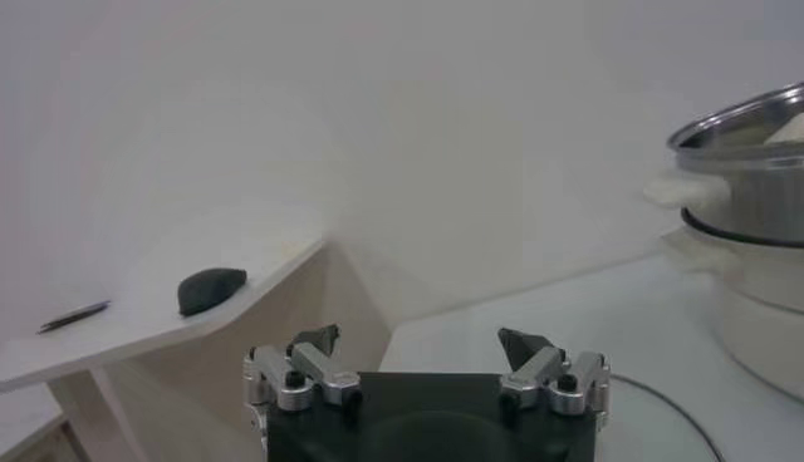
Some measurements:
Question: how long is the mouse actually, not in the image
Answer: 9 centimetres.

